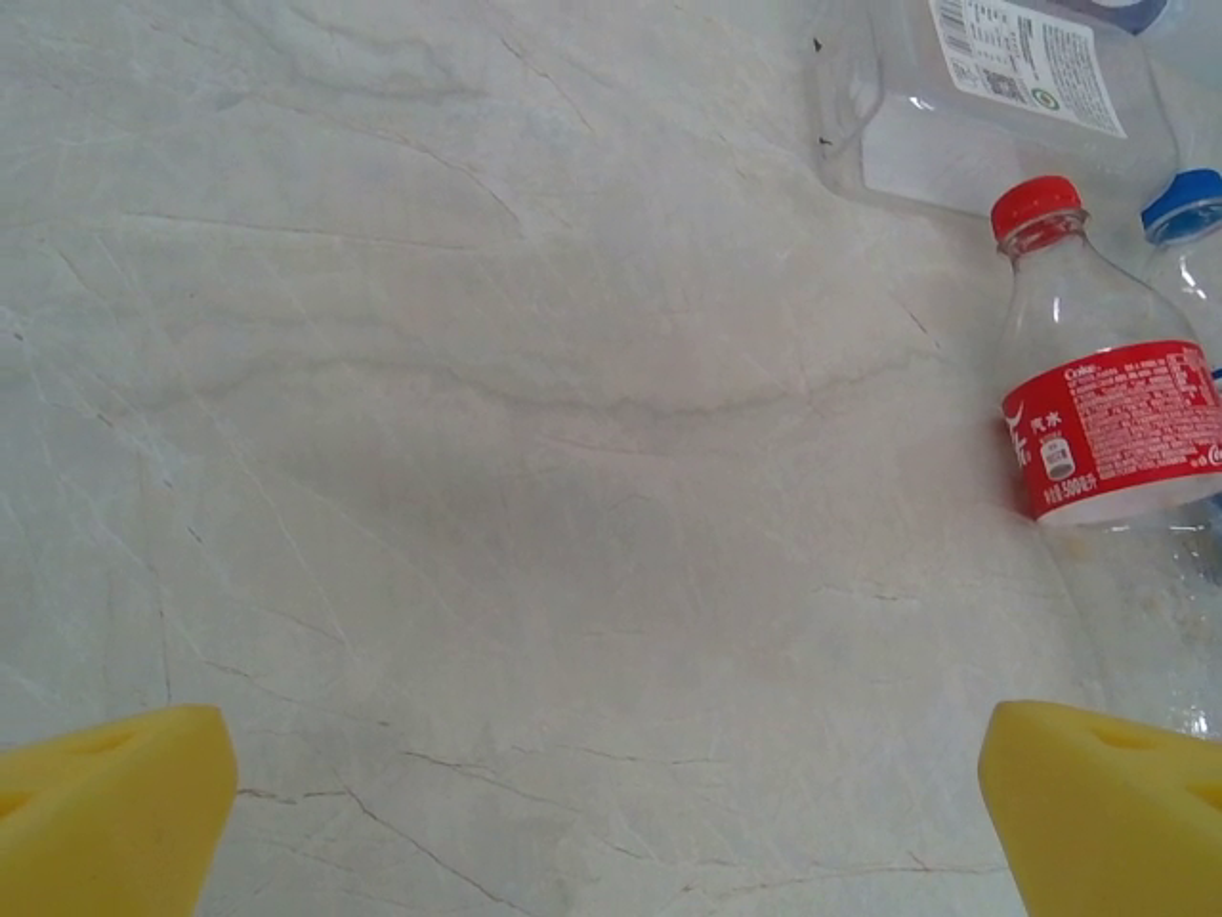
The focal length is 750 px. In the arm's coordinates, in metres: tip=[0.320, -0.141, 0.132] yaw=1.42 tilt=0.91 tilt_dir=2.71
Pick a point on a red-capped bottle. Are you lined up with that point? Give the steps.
Red-capped bottle: at (1110, 400)
Spot straight below the gripper: (457, 764)
Gap right in the picture ≈ 0.190 m
Gap up in the picture ≈ 0.106 m
Picture right, in the arm's axes = (cos(yaw), sin(yaw)) = (cos(1.42), sin(1.42)) = (0.150, 0.989)
Picture up, in the arm's axes = (-sin(yaw), cos(yaw)) = (-0.989, 0.150)
Move = gap right · picture right + gap up · picture up = 0.190 · (0.150, 0.989) + 0.106 · (-0.989, 0.150) = (-0.076, 0.204) m
Goal = tip + move = (0.320, -0.141) + (-0.076, 0.204) = (0.244, 0.063) m
Distance to move = √((-0.076)² + 0.204²) = 0.218 m
Lined up (within 0.02 m)? 0.218 ≥ 0.02, so no
